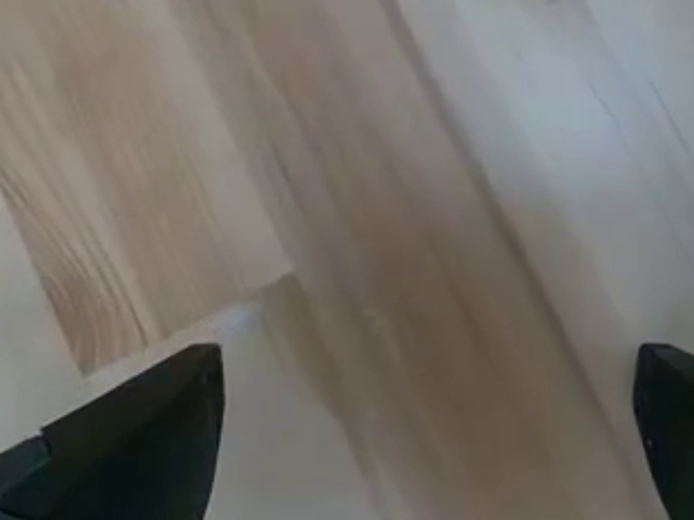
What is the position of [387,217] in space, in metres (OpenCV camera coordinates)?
(0.007, -0.007, 0.119)

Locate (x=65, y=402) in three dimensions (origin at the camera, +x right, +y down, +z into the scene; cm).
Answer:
(-5.0, 2.6, 13.0)

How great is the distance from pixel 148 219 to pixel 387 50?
5.0cm

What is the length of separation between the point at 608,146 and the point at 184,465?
0.078 metres

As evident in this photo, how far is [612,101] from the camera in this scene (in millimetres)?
113

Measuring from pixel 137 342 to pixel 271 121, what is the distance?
0.148 ft

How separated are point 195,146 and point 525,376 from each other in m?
0.068

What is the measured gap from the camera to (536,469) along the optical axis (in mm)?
114

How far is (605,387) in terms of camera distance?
0.113 metres

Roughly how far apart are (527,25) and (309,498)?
3.37 inches

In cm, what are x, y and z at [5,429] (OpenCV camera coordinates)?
(-6.2, 3.1, 13.2)

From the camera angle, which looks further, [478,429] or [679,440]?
[478,429]

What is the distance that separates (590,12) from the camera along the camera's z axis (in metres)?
0.113

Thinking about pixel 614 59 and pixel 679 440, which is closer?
pixel 679 440

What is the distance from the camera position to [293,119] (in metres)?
0.122

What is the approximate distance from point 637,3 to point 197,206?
0.079 meters

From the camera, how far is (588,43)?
4.47 inches

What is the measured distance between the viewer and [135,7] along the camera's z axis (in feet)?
0.419

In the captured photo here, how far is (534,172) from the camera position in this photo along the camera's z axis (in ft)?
0.377

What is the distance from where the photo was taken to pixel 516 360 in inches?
4.53
